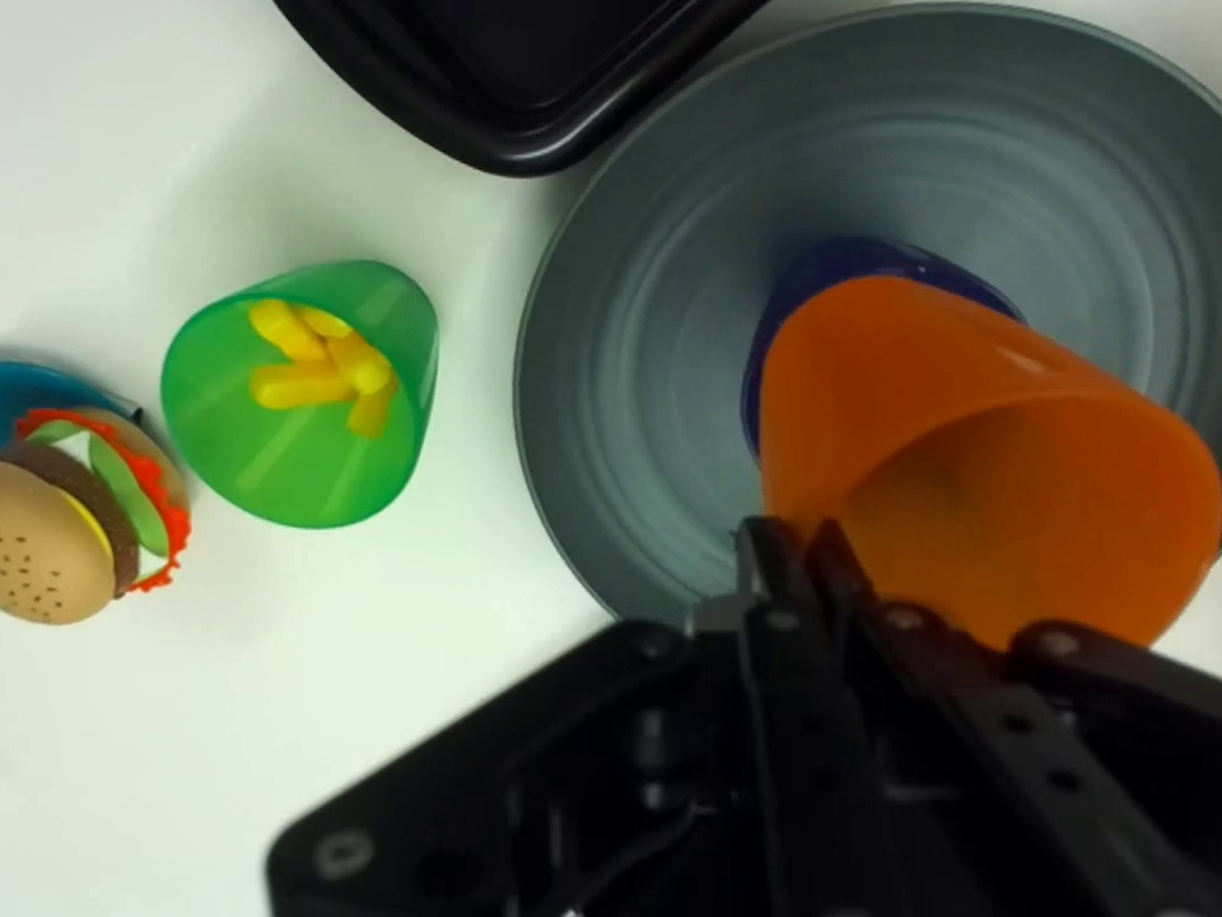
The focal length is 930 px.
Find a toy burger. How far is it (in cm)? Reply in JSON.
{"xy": [68, 511], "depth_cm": 32.0}
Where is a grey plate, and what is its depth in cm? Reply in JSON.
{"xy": [973, 131], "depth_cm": 29.1}
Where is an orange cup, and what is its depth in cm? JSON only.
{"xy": [1012, 485], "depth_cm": 20.5}
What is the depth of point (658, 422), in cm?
34.6
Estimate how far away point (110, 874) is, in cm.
51.5
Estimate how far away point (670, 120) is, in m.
0.28
